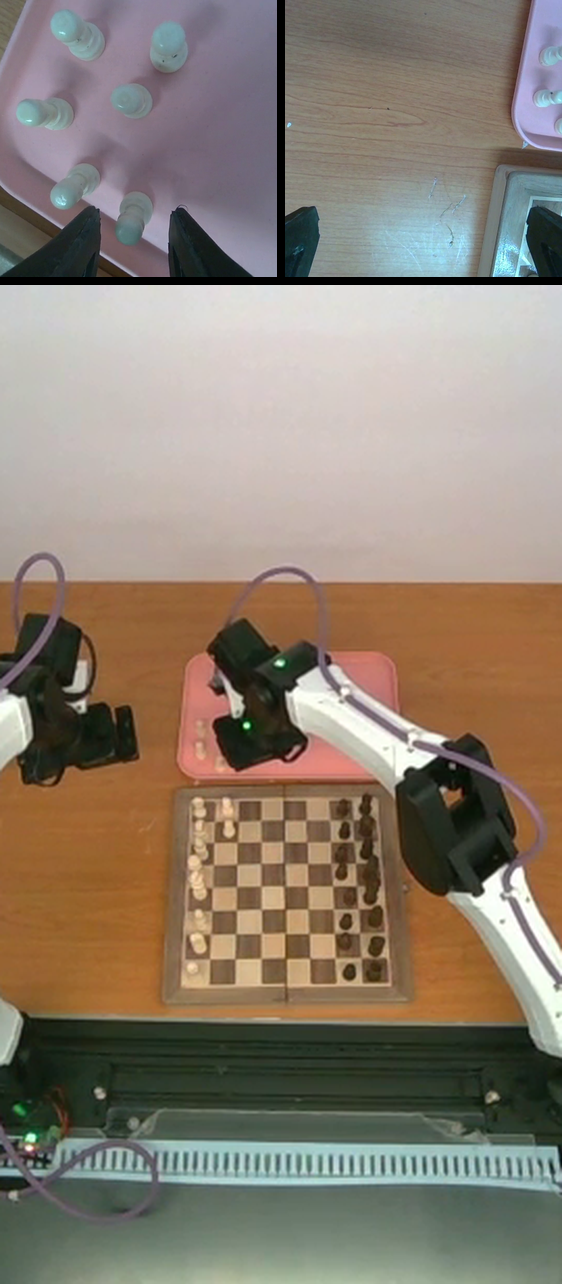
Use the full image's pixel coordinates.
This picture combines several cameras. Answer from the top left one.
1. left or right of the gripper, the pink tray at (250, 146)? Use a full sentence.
Measured against the claw, the pink tray at (250, 146) lies right.
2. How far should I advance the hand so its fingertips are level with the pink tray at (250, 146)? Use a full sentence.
The forward distance from the fingertips along the gripper's pointing direction to the pink tray at (250, 146) is 18mm.
